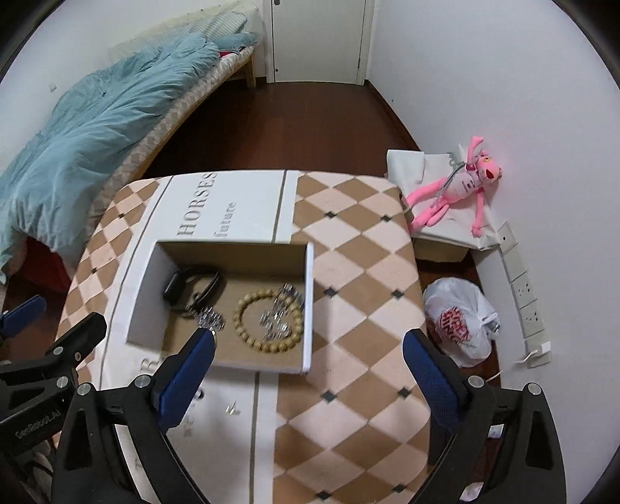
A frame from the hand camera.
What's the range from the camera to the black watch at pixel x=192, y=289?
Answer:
27.6 cm
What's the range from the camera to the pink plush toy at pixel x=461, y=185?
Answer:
63.3 cm
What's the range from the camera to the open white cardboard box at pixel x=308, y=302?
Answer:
19.9 cm
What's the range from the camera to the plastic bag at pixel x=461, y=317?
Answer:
52.2 cm
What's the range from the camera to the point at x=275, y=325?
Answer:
25.7 cm
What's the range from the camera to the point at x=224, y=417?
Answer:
20.5 cm
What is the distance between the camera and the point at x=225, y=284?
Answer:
28.2 cm
